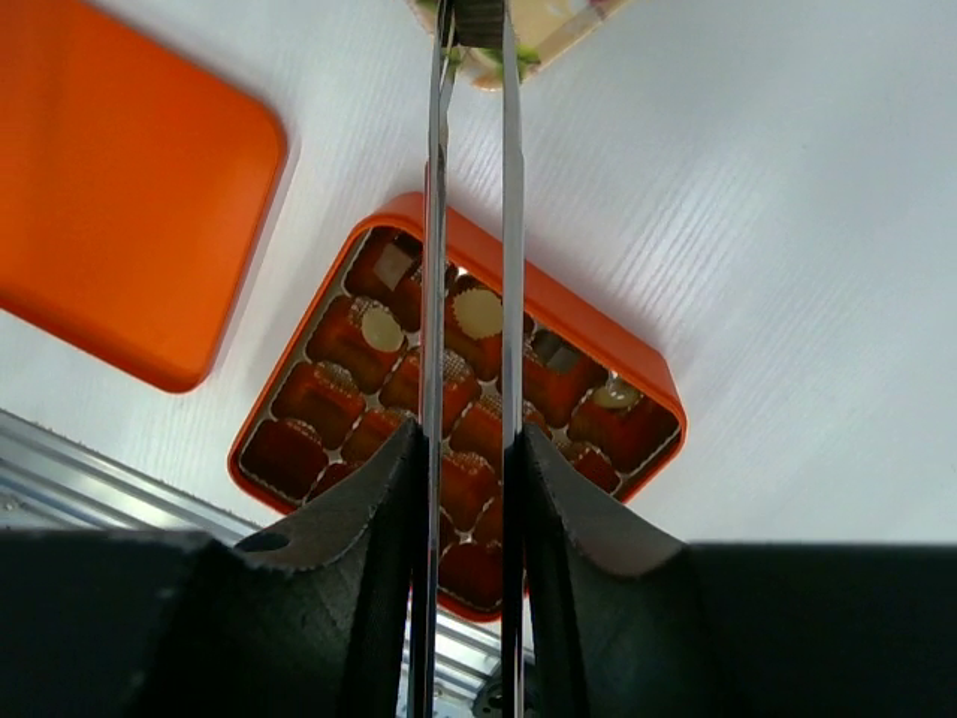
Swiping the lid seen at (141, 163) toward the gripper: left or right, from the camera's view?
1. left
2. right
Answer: 2
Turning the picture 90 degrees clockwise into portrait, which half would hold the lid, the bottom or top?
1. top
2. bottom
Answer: 1
